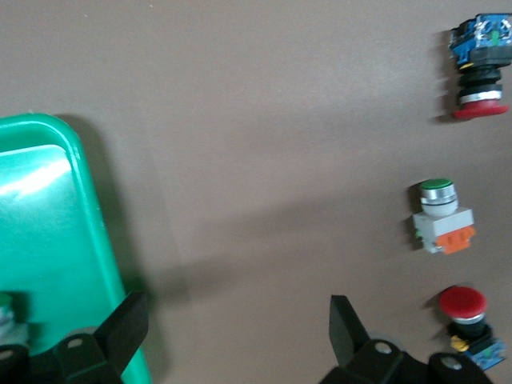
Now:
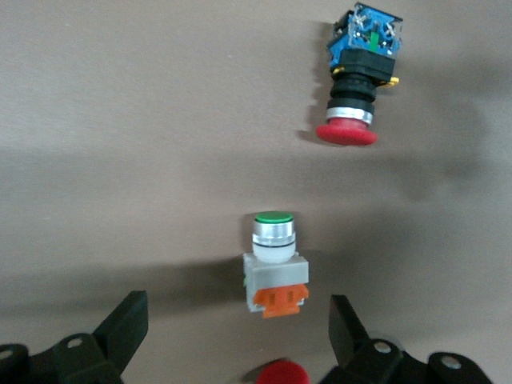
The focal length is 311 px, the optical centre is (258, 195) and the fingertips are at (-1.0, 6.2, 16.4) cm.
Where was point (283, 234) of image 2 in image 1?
[448, 194]
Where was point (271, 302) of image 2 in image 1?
[449, 243]
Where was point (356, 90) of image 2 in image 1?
[487, 77]
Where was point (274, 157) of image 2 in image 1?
[419, 140]
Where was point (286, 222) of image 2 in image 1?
[449, 185]
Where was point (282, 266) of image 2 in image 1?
[453, 216]
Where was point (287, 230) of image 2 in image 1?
[451, 191]
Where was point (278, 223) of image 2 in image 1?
[443, 187]
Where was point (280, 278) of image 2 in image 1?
[453, 224]
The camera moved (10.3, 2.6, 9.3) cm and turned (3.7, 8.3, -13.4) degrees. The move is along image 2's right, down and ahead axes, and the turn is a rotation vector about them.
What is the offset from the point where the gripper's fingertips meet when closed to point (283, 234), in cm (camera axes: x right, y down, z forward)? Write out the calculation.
Match in image 1: (448, 194)
Lens distortion: small
Without the rotation = (448, 194) rotated by (-3.7, -8.3, 13.4) degrees = (385, 250)
Shift in x = 385 - 283 = 102 px
Pixels from centre = 385 - 258 = 127 px
Depth = (focal length × move right - pixels from centre × move ahead) / shift = (311 × 10.3 - 127 × 9.3) / 102 = (3203.3 - 1181.1) / 102 = 2022.2 / 102 = 19.8 cm
Right of the camera = (x - centre x) × depth / focal length = (283 - 258) × 19.8 / 311 = 1.6 cm
Down from the camera = (y - centre y) × depth / focal length = (234 - 195) × 19.8 / 311 = 2.5 cm
Offset = (right, down, depth) - fingertips = (1.6, 2.5, 19.8) - (-1.0, 6.2, 16.4) = (2.6, -3.7, 3.4) cm
Would closing now pinch that exact spot? no
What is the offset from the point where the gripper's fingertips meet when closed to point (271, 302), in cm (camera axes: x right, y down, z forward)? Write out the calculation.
Match in image 1: (449, 243)
Lens distortion: small
Without the rotation = (449, 243) rotated by (-3.7, -8.3, 13.4) degrees = (377, 295)
Shift in x = 377 - 271 = 106 px
Pixels from centre = 377 - 258 = 119 px
Depth = (focal length × move right - pixels from centre × move ahead) / shift = (311 × 10.3 - 119 × 9.3) / 106 = (3203.3 - 1106.7) / 106 = 2096.6 / 106 = 19.8 cm
Right of the camera = (x - centre x) × depth / focal length = (271 - 258) × 19.8 / 311 = 0.8 cm
Down from the camera = (y - centre y) × depth / focal length = (302 - 195) × 19.8 / 311 = 6.8 cm
Offset = (right, down, depth) - fingertips = (0.8, 6.8, 19.8) - (-1.0, 6.2, 16.4) = (1.8, 0.6, 3.4) cm
Would closing now pinch that exact spot? no
